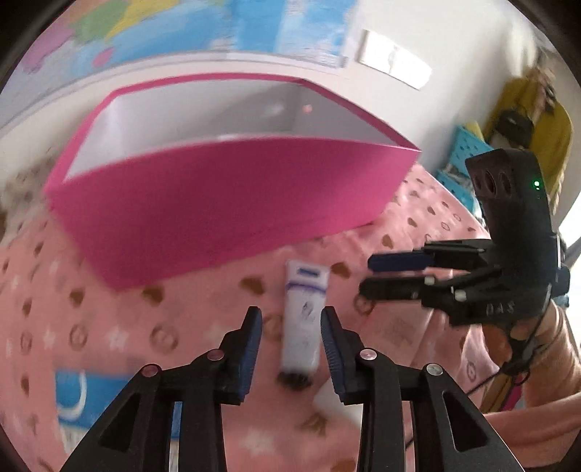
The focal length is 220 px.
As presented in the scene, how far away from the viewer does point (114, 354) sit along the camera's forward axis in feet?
0.353

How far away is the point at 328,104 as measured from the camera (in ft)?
0.852

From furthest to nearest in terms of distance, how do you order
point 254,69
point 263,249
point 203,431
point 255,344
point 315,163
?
point 254,69
point 263,249
point 315,163
point 255,344
point 203,431

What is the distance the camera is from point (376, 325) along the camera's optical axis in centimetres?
13.8

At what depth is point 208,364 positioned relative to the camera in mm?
73

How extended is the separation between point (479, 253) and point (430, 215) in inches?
7.22

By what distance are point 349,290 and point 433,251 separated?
8.5cm

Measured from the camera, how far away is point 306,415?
11.6cm

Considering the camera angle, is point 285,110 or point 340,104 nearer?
point 340,104

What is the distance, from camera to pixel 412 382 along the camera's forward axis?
0.209ft

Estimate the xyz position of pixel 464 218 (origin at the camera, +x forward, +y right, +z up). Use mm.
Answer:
(331, 332, 71)

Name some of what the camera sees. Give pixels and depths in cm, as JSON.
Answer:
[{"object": "big pink box", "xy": [225, 203], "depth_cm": 12.7}, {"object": "white tube", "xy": [305, 316], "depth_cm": 15.4}, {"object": "blue crate", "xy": [461, 171], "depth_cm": 64.3}]

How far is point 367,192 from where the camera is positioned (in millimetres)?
189

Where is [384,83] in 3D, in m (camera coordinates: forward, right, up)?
(0.364, 0.211, 0.392)

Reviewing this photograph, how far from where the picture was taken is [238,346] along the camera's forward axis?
8.7 centimetres

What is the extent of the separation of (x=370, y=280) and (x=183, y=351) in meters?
0.134

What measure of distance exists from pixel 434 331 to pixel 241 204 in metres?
0.193

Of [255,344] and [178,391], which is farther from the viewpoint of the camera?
[255,344]
